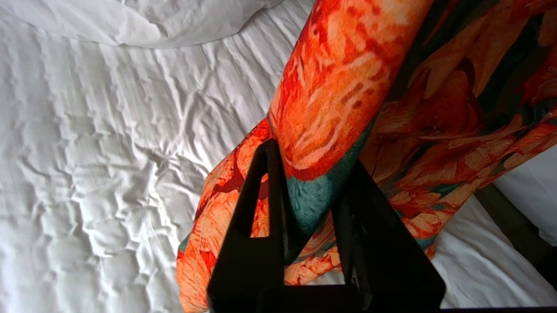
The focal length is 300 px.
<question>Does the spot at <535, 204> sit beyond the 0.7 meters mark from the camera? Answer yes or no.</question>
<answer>Yes</answer>
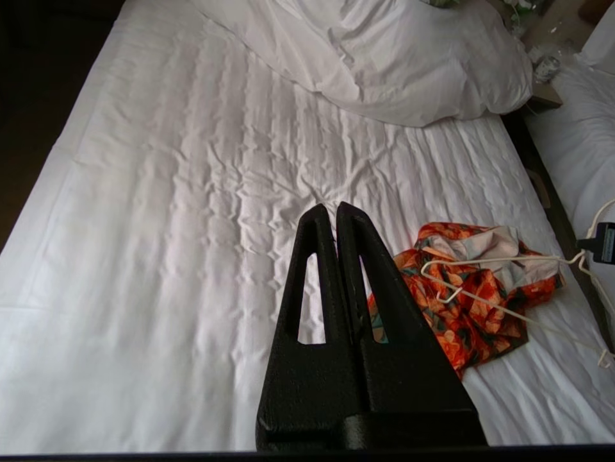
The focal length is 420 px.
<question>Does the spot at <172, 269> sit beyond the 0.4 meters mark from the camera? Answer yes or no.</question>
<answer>Yes</answer>
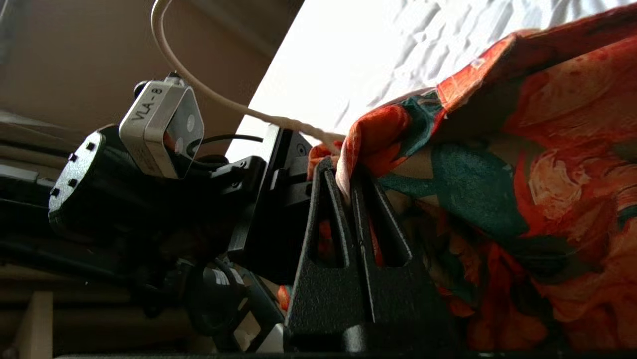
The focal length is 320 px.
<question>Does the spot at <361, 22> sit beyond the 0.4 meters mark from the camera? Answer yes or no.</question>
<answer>Yes</answer>
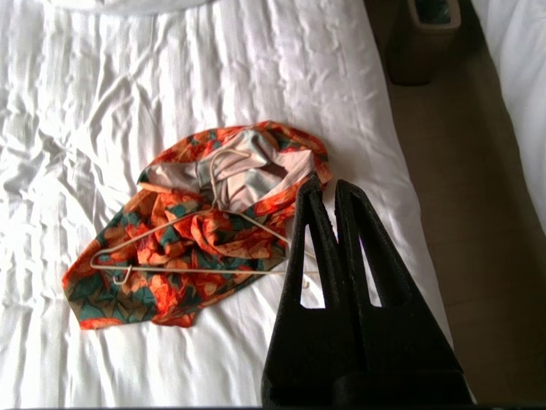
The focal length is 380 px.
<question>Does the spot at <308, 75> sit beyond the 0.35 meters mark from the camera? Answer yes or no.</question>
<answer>Yes</answer>
